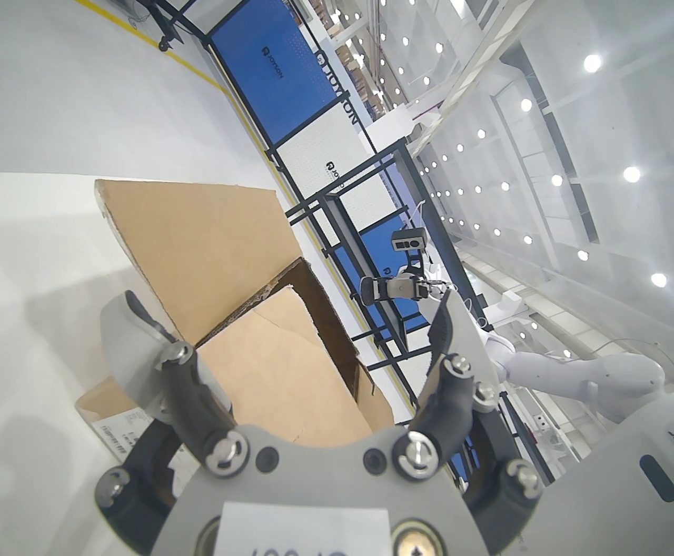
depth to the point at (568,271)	493 cm
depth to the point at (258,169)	262 cm
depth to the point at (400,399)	308 cm
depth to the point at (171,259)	18 cm
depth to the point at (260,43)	268 cm
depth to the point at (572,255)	474 cm
